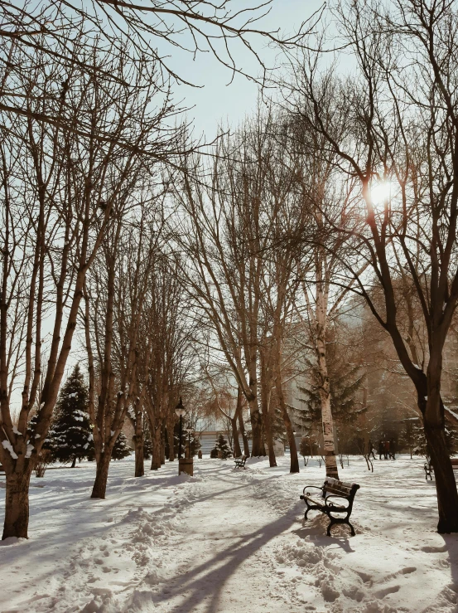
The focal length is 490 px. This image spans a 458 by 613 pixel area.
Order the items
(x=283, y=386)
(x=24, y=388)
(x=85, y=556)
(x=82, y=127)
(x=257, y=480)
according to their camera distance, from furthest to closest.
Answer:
(x=283, y=386), (x=257, y=480), (x=24, y=388), (x=85, y=556), (x=82, y=127)

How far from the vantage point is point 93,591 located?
15.4 feet

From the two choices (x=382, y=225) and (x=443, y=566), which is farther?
(x=382, y=225)

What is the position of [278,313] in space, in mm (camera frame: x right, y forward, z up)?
(1801, 17594, -240)

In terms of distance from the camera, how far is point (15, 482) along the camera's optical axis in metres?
6.78

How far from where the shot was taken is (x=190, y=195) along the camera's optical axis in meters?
20.4

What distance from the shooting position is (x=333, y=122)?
569 inches

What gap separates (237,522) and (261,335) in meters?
12.4

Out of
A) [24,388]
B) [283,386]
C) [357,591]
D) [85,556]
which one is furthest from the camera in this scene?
[283,386]

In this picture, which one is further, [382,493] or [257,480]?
[257,480]

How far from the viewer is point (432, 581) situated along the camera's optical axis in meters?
4.73

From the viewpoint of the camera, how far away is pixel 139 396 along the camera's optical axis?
66.4 feet

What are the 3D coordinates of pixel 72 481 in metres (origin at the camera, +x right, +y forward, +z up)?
(-6.01, 18.62, -6.71)

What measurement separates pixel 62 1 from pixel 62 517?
329 inches

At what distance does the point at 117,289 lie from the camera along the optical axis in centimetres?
1564

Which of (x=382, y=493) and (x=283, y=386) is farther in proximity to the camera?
(x=283, y=386)

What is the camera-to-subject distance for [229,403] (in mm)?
45938

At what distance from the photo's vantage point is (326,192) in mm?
16203

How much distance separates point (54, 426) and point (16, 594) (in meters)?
34.4

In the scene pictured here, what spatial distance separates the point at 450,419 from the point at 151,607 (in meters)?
9.09

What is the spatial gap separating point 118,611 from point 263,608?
130cm

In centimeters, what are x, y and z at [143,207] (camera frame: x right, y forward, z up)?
(-208, 1186, 241)

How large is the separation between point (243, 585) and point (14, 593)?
224 centimetres
